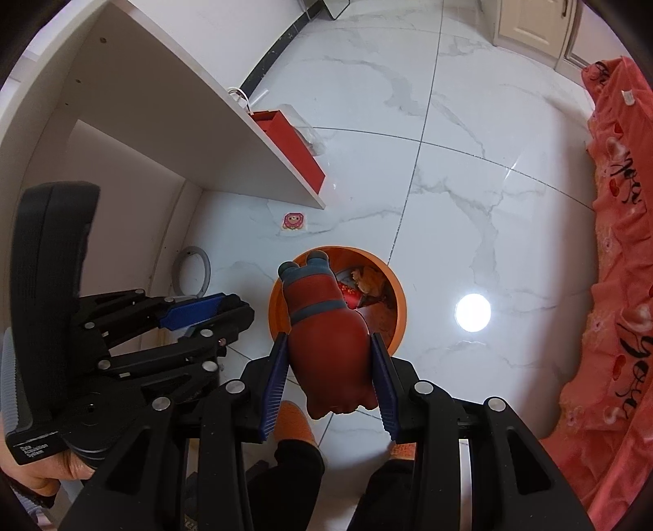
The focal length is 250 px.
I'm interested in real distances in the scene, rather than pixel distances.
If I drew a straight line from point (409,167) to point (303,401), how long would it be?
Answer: Somewhere around 28.9 inches.
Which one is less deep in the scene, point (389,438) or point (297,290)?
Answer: Closer: point (297,290)
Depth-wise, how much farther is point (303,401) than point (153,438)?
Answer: It's 23.8 inches farther away.
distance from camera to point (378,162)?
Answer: Looks like 26.6 inches.
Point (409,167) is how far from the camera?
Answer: It's roughly 25.4 inches from the lens.
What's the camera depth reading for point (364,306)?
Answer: Estimated at 22.7 inches.
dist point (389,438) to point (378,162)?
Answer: They're about 30.6 inches apart.
